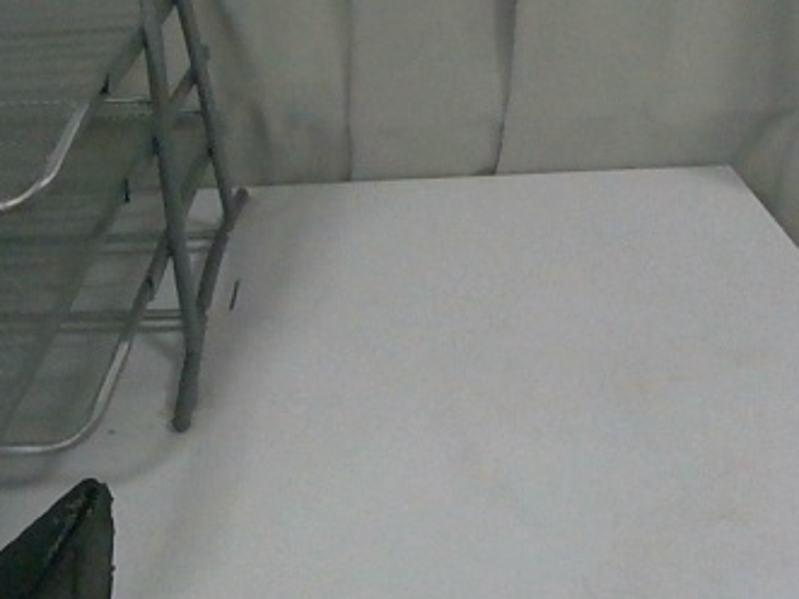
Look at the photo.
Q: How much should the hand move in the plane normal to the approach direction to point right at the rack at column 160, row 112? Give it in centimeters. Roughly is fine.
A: 13 to the left; 12 down
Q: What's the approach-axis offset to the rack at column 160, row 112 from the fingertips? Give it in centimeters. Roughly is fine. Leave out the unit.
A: 41
